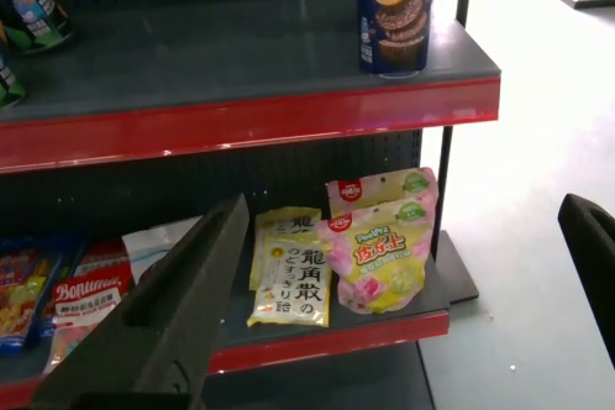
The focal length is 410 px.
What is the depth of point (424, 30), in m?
0.369
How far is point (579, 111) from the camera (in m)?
2.211
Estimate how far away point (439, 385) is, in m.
1.209
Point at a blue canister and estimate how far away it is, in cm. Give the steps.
Position in the image: (394, 19)
Endpoints: (361, 37), (429, 37)
Size in pixels = 429 - 361 = 68 px
Actual size: about 6.3 cm
Distance = focal length * actual size / size in pixels = 410 * 6.3 / 68 = 38.0 cm
